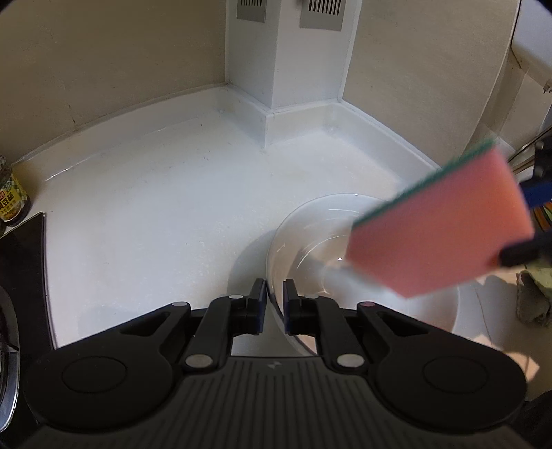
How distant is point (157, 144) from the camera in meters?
0.371

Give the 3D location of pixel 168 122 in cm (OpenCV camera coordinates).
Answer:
(-18.8, -17.6, 39.7)

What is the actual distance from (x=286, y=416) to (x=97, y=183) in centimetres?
38.3

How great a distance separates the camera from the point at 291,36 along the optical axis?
0.275 metres

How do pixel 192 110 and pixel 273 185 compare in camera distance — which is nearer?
pixel 273 185

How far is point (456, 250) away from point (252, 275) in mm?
179

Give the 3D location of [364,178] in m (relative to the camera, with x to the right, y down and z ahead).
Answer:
(0.125, -0.067, 0.361)

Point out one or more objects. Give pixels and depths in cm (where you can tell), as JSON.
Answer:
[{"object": "white bowl", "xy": [311, 248]}, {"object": "sponge", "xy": [442, 231], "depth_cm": 12.4}, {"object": "white counter", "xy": [155, 214], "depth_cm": 28.2}, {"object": "white boxed column", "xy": [286, 69], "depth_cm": 31.3}, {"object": "labelled jar", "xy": [10, 197]}, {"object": "black hob", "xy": [24, 248]}]

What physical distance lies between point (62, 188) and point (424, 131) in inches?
21.18

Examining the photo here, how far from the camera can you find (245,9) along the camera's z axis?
11.02 inches

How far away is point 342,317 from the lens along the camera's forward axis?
0.266ft

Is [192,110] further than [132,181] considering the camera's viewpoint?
Yes

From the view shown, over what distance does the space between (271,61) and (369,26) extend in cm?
16.6

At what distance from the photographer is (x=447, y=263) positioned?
13.2 centimetres

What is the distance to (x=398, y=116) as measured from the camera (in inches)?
13.02

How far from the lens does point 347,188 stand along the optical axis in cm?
34.2

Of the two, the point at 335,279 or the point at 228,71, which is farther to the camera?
the point at 228,71

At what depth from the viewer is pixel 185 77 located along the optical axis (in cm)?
36.5
